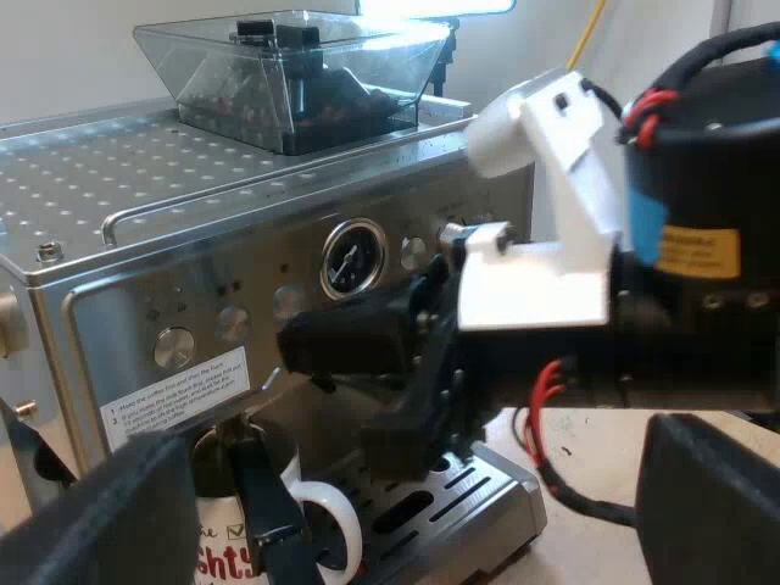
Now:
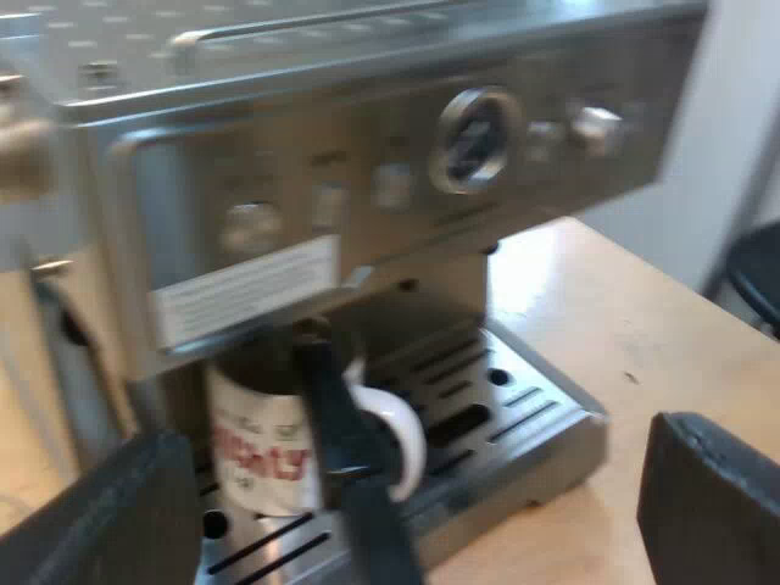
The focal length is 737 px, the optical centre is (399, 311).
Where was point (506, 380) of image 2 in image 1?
[445, 466]
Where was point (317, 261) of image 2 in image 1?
[231, 369]
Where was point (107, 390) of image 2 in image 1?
hidden
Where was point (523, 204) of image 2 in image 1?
hidden
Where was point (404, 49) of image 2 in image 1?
[276, 202]
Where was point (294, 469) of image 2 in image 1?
[250, 565]
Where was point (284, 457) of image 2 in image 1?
[237, 556]
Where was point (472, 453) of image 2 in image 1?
[415, 535]
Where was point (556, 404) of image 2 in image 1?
[490, 479]
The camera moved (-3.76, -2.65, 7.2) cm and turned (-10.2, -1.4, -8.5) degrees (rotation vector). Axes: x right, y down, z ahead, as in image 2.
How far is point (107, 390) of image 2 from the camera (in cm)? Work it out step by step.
In image 1: hidden, so can't triangulate
Depth by eye ≈ 37.7 cm
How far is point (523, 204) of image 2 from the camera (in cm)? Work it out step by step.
In image 1: hidden, so can't triangulate
Depth by eye ≈ 34.1 cm
